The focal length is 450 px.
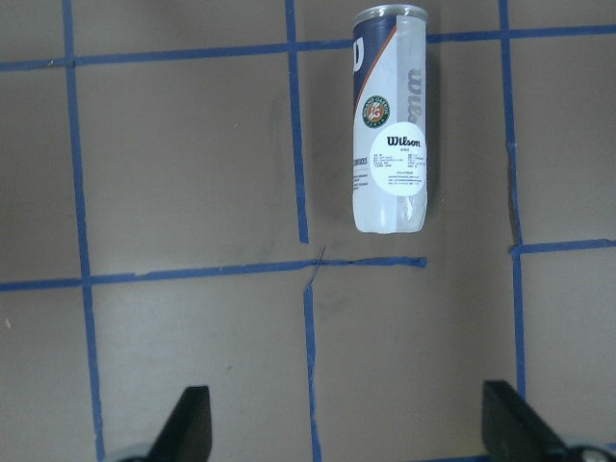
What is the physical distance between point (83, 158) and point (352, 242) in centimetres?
31.0

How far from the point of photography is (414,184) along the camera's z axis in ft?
1.42

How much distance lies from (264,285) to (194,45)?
0.896ft

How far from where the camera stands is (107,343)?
0.49 meters

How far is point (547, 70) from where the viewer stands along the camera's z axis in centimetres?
49.7

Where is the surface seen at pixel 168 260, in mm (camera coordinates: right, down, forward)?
(-154, 31, 492)

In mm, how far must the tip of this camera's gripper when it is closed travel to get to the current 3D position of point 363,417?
374

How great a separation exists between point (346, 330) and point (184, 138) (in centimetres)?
27.7

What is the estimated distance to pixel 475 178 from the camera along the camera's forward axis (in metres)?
0.50

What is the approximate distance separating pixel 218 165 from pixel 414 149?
0.691ft

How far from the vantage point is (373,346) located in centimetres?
49.9

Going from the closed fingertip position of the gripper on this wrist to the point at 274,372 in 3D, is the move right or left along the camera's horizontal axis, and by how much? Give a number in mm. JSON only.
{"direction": "left", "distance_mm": 50}

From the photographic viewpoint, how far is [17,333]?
1.611 ft

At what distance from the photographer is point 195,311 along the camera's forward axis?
19.45 inches

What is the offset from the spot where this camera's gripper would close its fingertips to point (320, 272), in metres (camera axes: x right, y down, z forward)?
(0.001, -0.013, 0.336)

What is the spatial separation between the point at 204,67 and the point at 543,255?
43.0 cm

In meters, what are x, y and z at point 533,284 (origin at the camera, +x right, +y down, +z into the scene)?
(0.252, 0.058, 0.502)

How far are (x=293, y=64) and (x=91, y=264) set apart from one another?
1.024ft

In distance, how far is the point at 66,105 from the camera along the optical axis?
0.49 metres

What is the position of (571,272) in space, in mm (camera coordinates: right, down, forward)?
(295, 45, 502)

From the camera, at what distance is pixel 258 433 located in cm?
49.8

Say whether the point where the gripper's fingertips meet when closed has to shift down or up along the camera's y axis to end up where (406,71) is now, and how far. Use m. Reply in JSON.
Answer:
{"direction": "up", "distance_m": 0.212}
